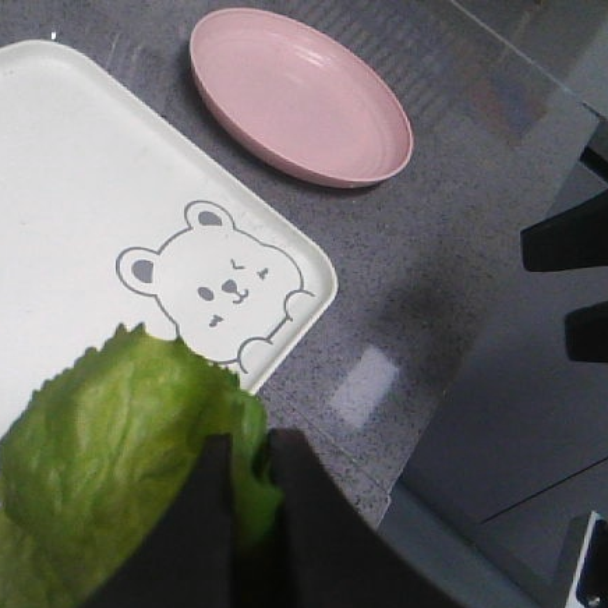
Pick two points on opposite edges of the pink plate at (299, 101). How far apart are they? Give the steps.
Physical span ≈ 19.2 cm
Edges: (194, 30), (400, 168)
Span in pixels = √((400 − 194)² + (168 − 30)²) = 248 px
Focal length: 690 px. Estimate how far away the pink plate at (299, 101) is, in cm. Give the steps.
Depth = focal length × physical span / span in pixels = 690 × 19.2 / 248 = 53.4 cm
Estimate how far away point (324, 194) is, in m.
0.521
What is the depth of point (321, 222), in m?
0.500
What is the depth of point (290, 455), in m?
0.104
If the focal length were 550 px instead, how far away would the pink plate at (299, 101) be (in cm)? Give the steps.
Depth = focal length × physical span / span in pixels = 550 × 19.2 / 248 = 42.6 cm
